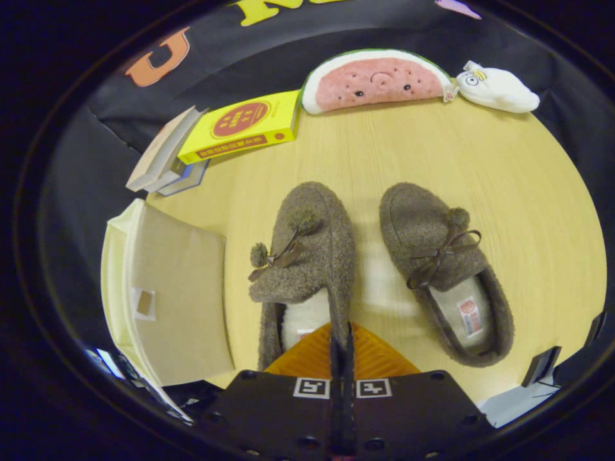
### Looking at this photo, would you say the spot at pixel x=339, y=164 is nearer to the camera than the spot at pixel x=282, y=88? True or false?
true

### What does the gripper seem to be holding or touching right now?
The left brown shoe

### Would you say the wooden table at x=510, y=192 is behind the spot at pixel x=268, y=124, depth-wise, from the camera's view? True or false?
false

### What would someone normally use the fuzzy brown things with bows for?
Wearing on the feet

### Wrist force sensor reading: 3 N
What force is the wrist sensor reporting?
The wrist force sensor reports 3 N.

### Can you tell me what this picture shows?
A robot gripper reaches toward a pair of fuzzy brown shoes on a light wooden table, with a watermelon plush, a white plush toy, a yellow box, and a cream fabric bin around them.

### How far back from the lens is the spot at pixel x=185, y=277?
around 239 mm

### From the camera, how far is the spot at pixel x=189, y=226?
around 265 mm

